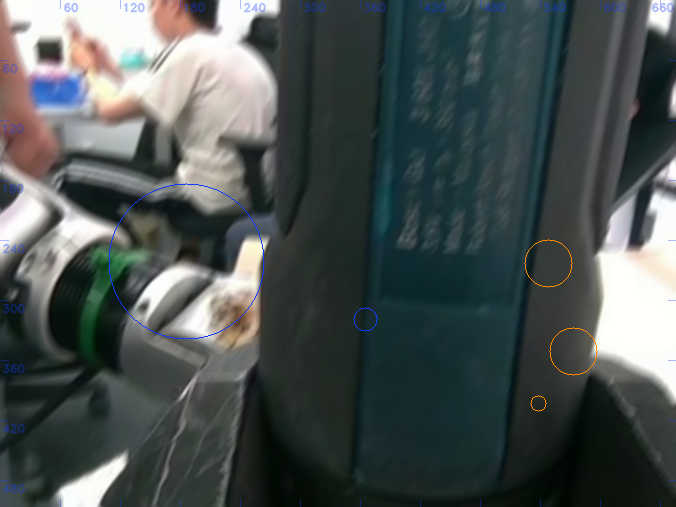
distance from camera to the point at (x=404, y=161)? 2.4 in
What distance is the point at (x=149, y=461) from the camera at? 2.6 in
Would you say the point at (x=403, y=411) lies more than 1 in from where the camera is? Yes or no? yes
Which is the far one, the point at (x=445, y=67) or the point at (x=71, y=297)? the point at (x=71, y=297)
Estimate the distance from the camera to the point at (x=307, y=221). 2.6 in
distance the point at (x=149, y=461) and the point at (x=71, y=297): 10.1 in
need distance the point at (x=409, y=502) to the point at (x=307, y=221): 1.2 in
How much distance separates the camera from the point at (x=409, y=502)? 2.7 in
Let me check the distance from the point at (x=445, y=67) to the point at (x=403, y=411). 1.3 in
